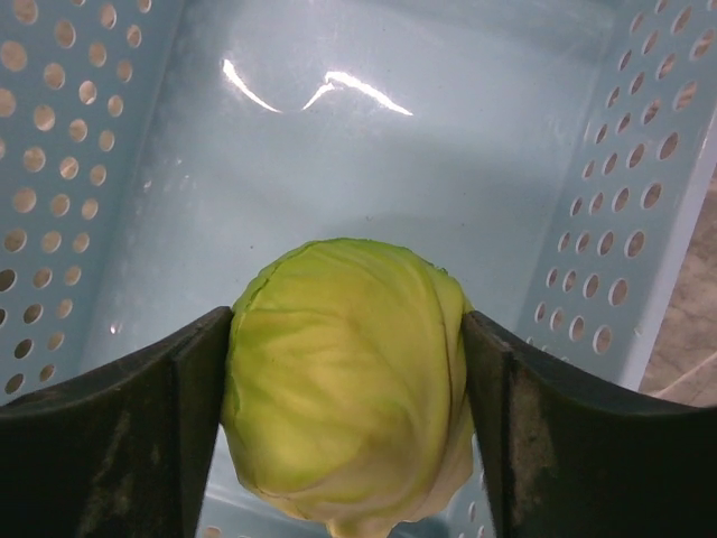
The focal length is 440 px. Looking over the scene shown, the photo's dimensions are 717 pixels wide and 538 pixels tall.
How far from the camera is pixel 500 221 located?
19.6 cm

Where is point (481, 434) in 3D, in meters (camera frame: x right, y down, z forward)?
(0.032, 0.047, 0.122)

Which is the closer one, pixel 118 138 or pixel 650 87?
pixel 650 87

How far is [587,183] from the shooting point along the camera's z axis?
17.3 cm

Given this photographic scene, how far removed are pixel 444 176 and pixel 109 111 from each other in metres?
0.14

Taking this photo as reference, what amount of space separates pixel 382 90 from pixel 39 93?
0.13 metres

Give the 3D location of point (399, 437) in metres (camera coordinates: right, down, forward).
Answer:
(0.008, 0.042, 0.108)

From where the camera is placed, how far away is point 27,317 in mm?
169

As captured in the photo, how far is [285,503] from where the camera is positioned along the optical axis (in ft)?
0.35

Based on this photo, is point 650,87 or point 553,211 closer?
point 650,87

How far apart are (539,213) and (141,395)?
0.559 feet

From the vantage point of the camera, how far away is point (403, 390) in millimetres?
111

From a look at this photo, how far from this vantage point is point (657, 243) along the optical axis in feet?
0.40

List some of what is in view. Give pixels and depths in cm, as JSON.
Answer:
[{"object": "basket", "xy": [67, 168], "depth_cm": 16.6}, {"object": "green fruit", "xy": [342, 326], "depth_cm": 11.1}]

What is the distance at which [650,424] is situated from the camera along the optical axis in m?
0.05

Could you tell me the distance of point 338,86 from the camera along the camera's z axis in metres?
0.20

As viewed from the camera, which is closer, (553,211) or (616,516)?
(616,516)

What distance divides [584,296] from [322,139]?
0.13 meters
